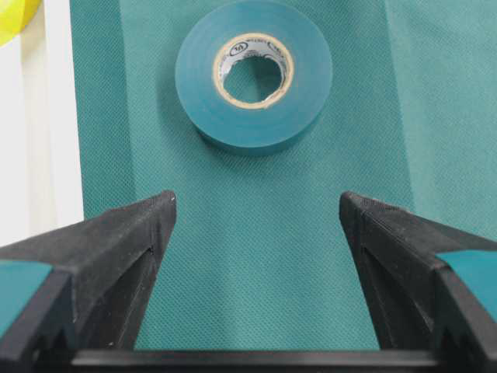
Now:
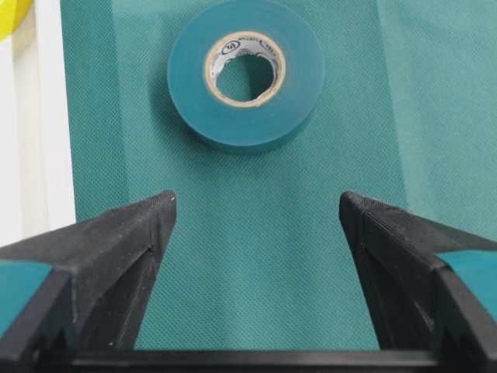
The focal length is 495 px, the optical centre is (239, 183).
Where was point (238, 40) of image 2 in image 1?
[246, 42]
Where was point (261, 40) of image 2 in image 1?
[269, 42]
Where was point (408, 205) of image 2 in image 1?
[414, 207]
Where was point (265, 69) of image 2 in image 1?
[272, 71]
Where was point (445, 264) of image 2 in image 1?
on the gripper
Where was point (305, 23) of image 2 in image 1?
[313, 25]
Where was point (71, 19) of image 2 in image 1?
[79, 20]
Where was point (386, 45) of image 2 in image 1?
[393, 47]
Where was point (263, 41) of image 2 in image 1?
[271, 43]
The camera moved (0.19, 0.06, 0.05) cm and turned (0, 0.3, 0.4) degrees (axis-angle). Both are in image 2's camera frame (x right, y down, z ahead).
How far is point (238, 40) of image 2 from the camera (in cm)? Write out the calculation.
In image 1: (246, 42)
Lens distortion: small
With the camera's turn undone = (246, 42) rotated by (0, -0.3, -0.4) degrees = (242, 42)
Disparity in x = 242 - 238 = 4 px, too small to triangulate
Depth ≈ 23.2 cm
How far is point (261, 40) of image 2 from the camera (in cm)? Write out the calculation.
In image 1: (269, 42)
Lens distortion: small
With the camera's turn undone = (269, 42) rotated by (0, -0.3, -0.4) degrees = (265, 42)
Disparity in x = 265 - 261 = 4 px, too small to triangulate
Depth ≈ 23.0 cm
